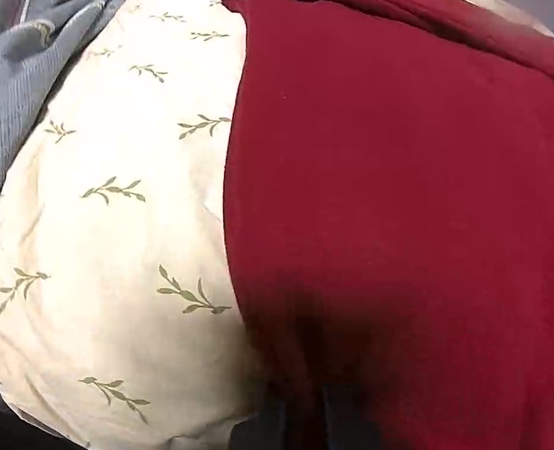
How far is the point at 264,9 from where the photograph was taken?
0.693 feet

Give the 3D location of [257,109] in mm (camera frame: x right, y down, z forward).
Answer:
(-9, -51, 160)

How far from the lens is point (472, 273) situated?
133 millimetres

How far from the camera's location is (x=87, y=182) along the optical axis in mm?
137

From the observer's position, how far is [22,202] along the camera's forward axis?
0.129m

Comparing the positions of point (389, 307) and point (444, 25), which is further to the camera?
point (444, 25)

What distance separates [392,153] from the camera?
15.7 centimetres

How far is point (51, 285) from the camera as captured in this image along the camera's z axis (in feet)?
0.382

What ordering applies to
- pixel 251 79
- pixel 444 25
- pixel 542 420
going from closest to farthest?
pixel 542 420, pixel 251 79, pixel 444 25

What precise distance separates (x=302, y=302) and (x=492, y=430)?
90 mm

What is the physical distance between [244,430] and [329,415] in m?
0.023

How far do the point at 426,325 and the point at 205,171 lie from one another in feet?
0.336

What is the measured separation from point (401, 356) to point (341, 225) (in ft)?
0.170

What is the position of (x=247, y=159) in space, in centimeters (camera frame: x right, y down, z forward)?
(-1.2, -2.6, 14.5)

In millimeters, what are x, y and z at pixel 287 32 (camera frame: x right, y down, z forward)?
(4, -114, 198)

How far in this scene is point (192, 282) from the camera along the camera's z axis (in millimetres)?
124

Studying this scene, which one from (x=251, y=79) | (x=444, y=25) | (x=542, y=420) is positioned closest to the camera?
(x=542, y=420)

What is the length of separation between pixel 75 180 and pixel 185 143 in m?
0.048

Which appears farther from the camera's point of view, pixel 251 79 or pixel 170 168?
pixel 251 79

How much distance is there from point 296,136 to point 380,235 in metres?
0.055

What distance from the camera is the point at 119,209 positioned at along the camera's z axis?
133 millimetres

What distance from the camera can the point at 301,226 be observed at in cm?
13.3

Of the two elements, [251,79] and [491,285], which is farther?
[251,79]
